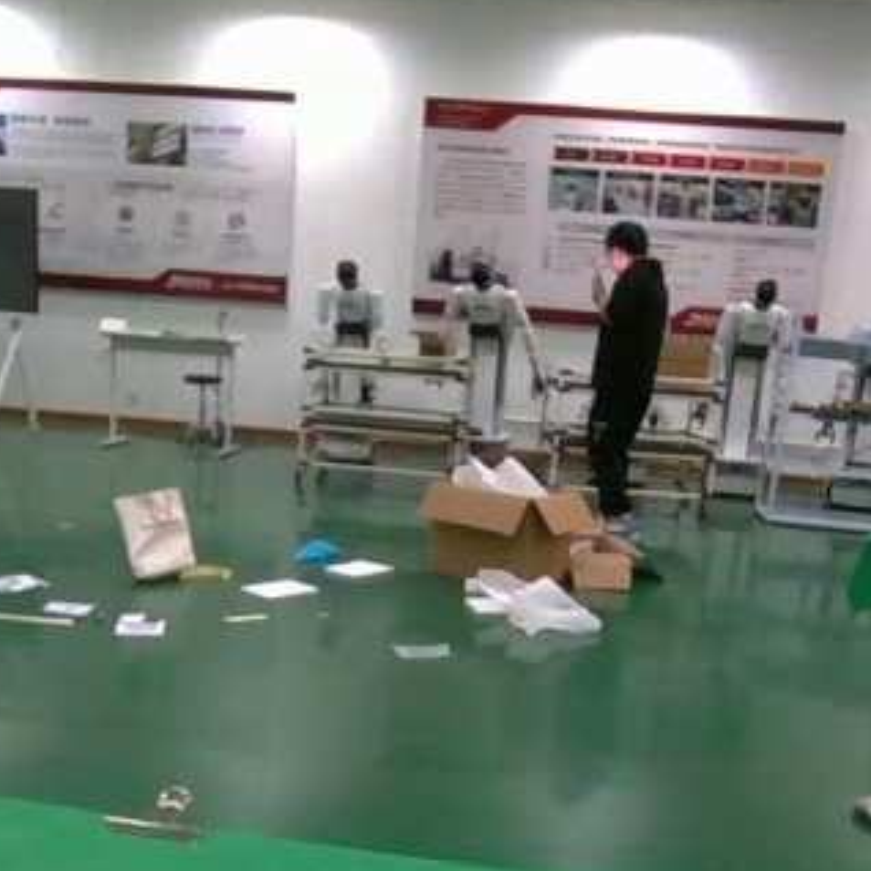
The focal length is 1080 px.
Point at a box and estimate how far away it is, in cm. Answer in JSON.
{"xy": [477, 527], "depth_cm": 428.9}
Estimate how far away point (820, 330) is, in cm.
614.4
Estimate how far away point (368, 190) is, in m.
6.327
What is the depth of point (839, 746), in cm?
300.6
